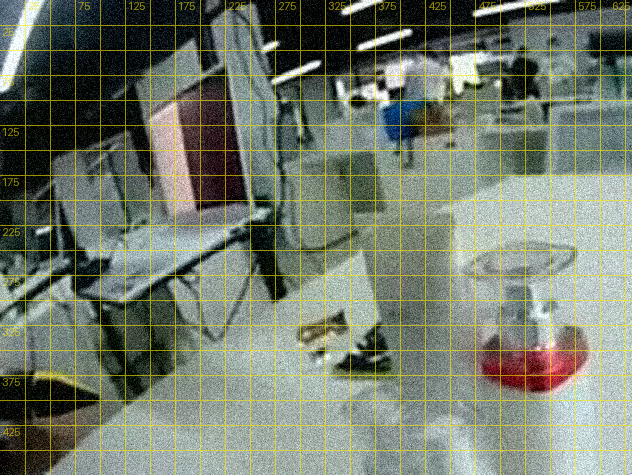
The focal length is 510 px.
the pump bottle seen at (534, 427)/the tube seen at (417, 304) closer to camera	The pump bottle.
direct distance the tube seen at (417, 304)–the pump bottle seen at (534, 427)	71 mm.
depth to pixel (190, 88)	854 mm.
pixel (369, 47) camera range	5891 mm.
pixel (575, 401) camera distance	177 mm.
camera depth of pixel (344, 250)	3856 mm.
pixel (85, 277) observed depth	889 mm.
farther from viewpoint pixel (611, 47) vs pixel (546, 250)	Pixel (611, 47).
